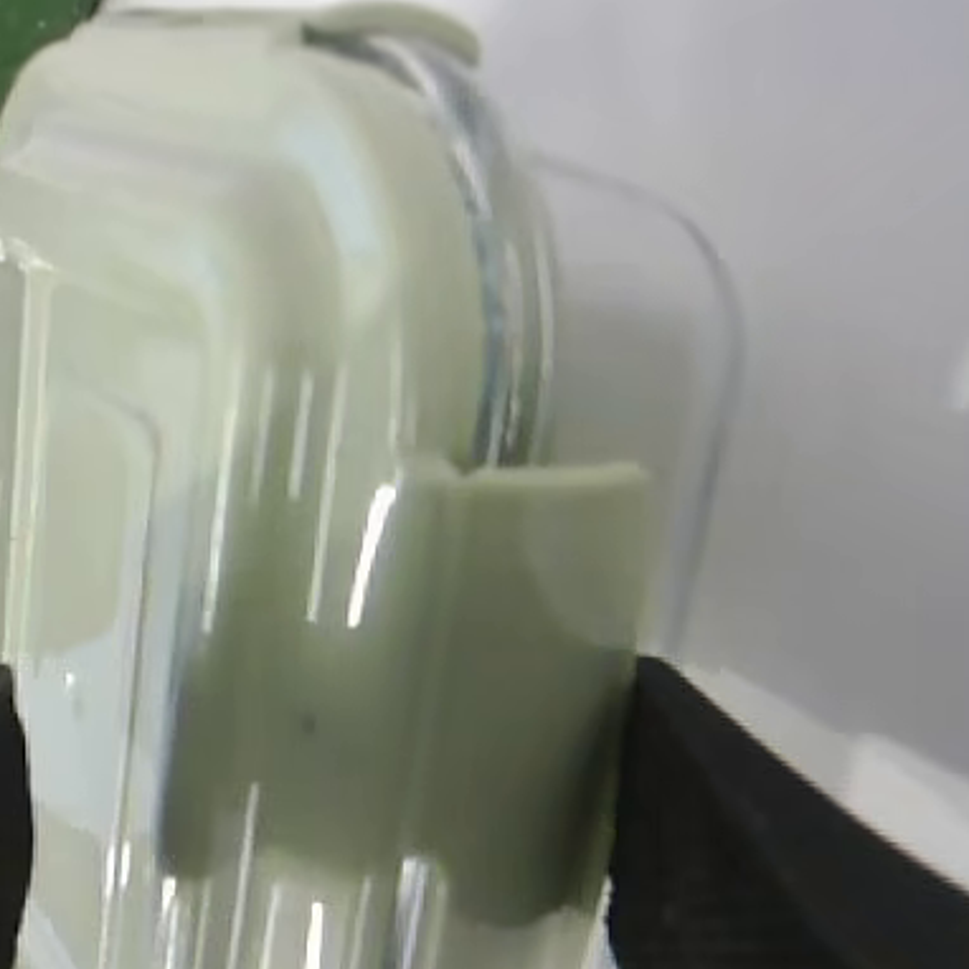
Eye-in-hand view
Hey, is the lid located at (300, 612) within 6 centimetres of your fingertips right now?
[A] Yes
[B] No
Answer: A
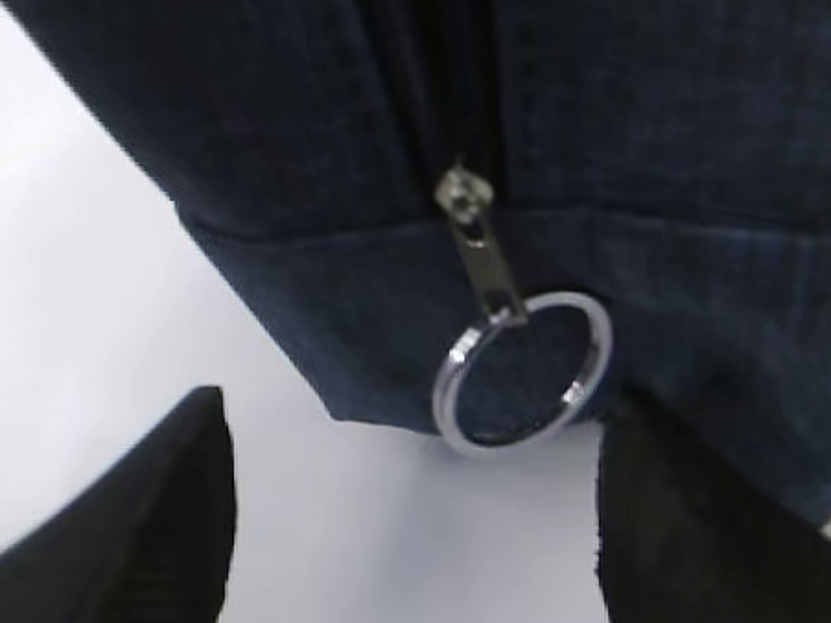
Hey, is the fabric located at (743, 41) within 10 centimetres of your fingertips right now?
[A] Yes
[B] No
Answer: A
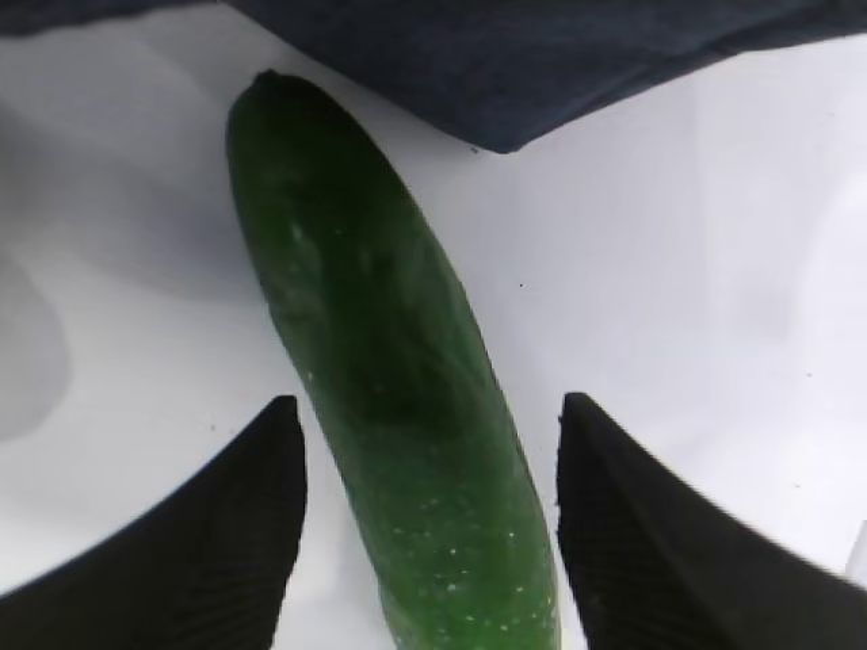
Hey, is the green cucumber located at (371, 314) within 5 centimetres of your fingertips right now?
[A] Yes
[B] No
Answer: A
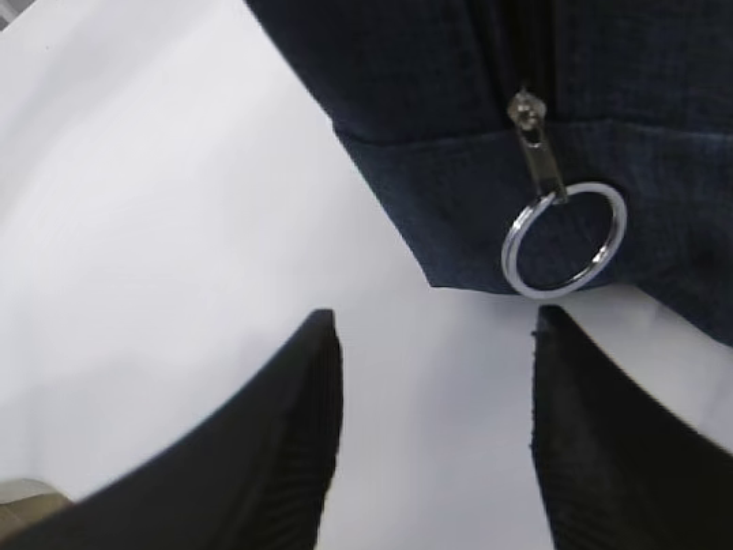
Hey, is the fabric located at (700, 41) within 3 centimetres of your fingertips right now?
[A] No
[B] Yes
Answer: A
